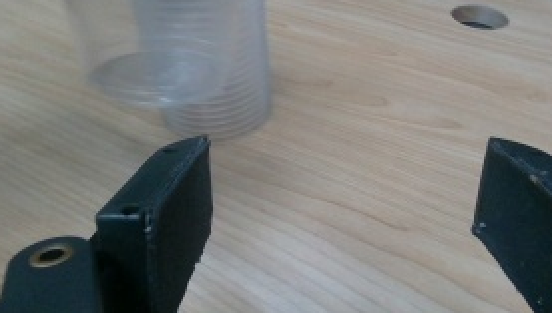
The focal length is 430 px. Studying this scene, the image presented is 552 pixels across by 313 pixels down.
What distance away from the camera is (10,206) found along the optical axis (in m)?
0.231

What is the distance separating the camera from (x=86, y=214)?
22.5 cm

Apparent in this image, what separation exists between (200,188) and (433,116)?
0.709ft

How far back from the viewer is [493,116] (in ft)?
0.889

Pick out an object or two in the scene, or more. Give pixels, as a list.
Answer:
- held cup [106, 10]

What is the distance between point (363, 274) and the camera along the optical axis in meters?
0.193

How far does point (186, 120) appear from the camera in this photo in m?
0.252

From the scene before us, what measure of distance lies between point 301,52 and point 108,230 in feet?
0.933

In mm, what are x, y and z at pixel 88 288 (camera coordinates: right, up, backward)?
(-26, -18, -62)

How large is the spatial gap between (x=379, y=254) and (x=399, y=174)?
2.17 inches

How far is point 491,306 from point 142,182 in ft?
0.532

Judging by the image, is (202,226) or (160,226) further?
(202,226)

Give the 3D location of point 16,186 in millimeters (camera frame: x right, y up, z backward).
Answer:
(-139, -16, -241)

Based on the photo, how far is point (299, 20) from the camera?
0.376 metres

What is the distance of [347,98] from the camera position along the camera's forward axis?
29.0 cm

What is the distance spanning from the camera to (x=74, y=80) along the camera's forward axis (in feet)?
1.039

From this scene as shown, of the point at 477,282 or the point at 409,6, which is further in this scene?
the point at 409,6

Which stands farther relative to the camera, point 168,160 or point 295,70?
point 295,70
